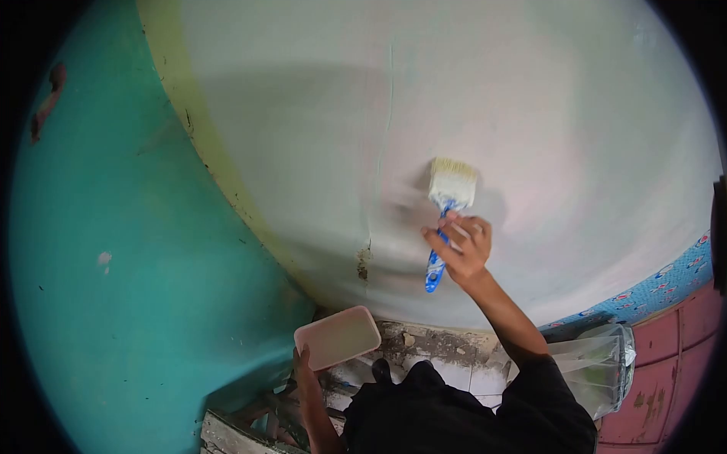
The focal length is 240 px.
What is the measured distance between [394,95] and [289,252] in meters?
0.642

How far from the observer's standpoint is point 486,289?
0.336 meters

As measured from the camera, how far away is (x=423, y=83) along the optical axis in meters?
0.220

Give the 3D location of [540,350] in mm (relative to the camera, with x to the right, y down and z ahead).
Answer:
(317, 218, 288)

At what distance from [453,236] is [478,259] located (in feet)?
0.166

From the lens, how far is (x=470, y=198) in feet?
0.970

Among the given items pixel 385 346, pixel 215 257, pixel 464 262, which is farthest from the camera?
pixel 385 346

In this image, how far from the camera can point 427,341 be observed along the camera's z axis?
136.5cm

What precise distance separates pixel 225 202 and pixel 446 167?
1.719 feet

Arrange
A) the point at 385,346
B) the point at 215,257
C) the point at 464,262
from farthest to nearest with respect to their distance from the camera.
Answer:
the point at 385,346 → the point at 215,257 → the point at 464,262

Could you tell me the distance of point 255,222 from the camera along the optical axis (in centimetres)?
62.2

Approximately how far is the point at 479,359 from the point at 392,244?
1.324 metres

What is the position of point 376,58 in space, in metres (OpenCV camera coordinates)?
(0.012, -0.181, 0.205)

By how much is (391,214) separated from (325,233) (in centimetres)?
21.1

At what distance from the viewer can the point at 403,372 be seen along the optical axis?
126.5 cm

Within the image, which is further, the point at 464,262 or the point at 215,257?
the point at 215,257

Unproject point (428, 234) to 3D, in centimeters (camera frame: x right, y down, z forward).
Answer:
(8.7, 1.0, 31.0)

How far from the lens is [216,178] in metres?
0.470

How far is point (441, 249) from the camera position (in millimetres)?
295

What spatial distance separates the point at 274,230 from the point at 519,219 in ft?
2.010

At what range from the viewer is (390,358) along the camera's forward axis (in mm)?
1321
